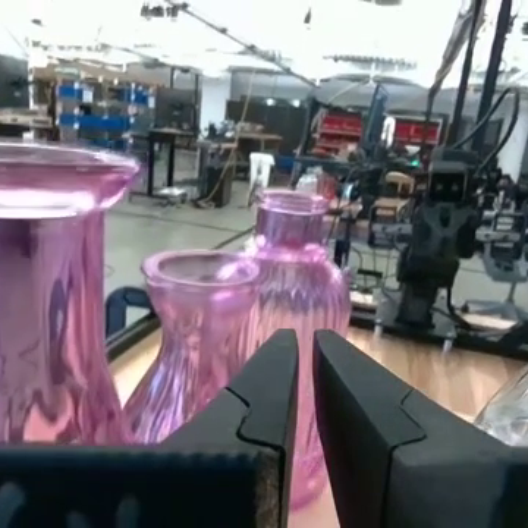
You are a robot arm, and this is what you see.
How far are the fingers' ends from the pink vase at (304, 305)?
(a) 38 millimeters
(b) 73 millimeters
b
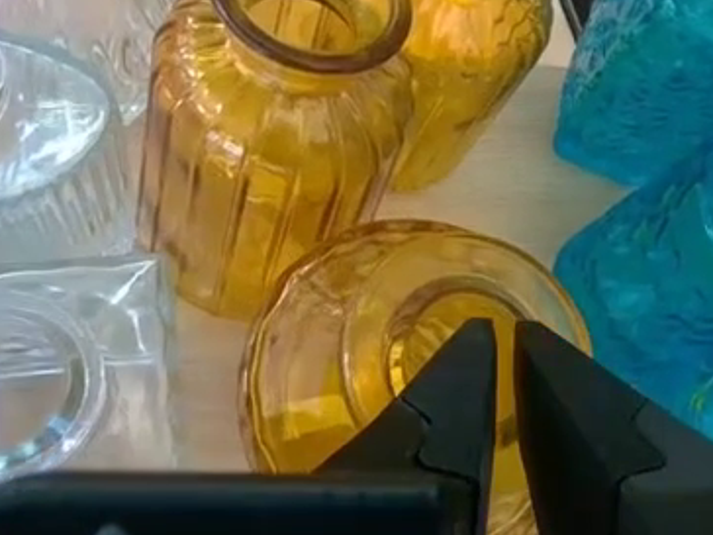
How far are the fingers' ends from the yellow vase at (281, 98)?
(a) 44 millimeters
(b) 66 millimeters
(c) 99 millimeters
b
